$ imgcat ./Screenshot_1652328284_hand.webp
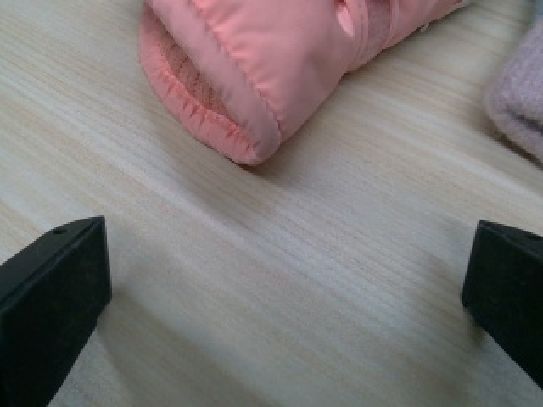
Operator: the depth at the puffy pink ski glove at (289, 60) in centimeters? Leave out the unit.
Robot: 8.6
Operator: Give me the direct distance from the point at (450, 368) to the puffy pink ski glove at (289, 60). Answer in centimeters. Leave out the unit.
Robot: 8.3
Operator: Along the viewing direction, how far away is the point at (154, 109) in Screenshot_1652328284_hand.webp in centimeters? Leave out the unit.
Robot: 12.1
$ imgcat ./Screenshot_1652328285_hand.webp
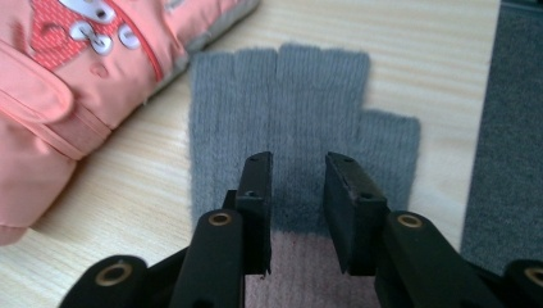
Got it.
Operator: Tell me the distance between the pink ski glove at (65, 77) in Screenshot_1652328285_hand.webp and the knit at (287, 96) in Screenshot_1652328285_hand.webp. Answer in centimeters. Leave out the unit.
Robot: 9.8
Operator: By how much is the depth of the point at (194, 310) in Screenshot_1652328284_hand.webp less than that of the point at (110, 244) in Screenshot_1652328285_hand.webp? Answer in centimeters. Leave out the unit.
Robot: 3.6
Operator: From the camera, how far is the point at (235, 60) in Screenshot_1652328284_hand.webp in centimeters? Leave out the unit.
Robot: 8.3
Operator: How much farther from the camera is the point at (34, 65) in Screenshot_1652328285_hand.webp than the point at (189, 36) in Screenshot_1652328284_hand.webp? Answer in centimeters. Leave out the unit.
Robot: 3.9
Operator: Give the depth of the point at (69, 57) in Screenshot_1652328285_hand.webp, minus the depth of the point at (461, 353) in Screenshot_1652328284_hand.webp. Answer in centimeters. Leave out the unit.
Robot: 2.8
